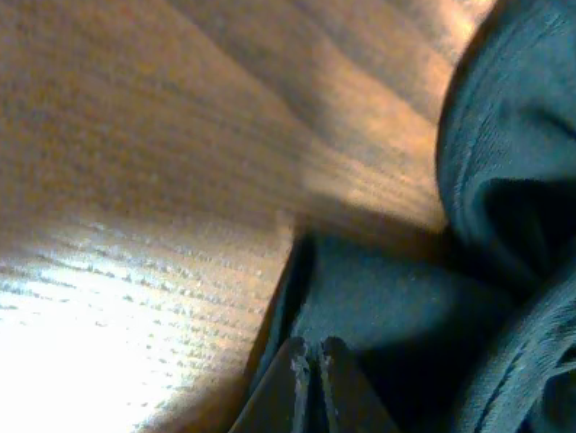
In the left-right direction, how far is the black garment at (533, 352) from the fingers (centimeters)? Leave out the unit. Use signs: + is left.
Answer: -5.5
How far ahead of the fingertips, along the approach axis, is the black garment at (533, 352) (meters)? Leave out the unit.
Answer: 0.017
